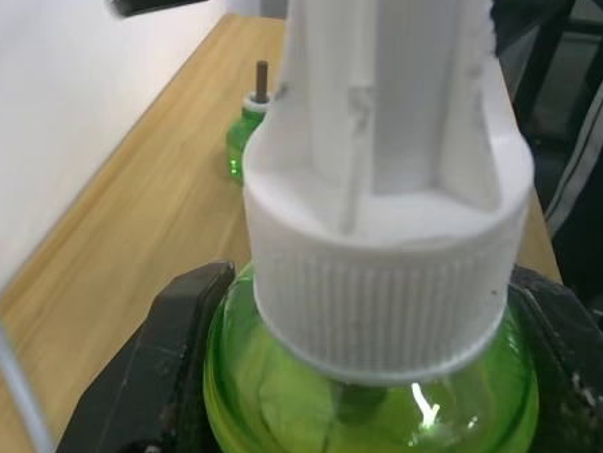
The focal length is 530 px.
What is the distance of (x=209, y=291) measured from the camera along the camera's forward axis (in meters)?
0.077

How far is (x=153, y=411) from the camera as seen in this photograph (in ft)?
0.191

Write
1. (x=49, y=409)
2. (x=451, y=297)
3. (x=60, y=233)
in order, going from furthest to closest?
1. (x=60, y=233)
2. (x=49, y=409)
3. (x=451, y=297)

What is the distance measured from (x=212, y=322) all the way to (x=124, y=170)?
11.90 inches

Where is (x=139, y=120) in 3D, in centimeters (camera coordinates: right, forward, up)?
(-12.1, 39.8, 7.9)

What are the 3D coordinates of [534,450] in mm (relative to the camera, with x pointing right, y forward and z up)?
(31, 70, -30)

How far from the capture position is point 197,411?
64mm

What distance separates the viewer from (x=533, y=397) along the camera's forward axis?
6.6 cm

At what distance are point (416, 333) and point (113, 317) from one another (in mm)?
231

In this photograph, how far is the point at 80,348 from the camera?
0.243 m

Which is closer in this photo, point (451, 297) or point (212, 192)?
point (451, 297)

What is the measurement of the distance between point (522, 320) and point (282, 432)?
0.036m

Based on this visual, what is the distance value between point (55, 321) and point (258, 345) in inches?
8.83

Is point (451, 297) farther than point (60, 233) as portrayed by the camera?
No

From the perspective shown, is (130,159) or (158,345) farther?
(130,159)

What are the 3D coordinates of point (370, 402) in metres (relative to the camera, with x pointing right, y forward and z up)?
(0.008, 0.059, -0.020)

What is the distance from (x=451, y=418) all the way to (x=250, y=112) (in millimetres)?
265

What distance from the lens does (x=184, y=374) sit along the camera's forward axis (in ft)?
0.206

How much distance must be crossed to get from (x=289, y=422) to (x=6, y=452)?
0.206 meters

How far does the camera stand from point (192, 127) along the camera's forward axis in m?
0.390

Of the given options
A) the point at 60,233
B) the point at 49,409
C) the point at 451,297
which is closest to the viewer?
the point at 451,297

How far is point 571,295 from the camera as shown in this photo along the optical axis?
0.247 feet

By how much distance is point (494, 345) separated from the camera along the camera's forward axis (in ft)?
0.215
